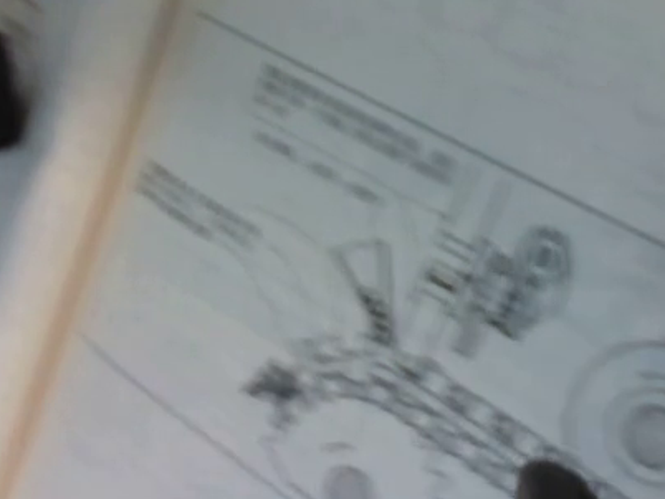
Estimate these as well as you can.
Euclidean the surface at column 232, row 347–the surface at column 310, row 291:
0.022 m
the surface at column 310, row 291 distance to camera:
0.196 m
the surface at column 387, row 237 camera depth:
0.189 m
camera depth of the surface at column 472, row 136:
0.182 m
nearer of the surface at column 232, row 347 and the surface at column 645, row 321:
the surface at column 645, row 321
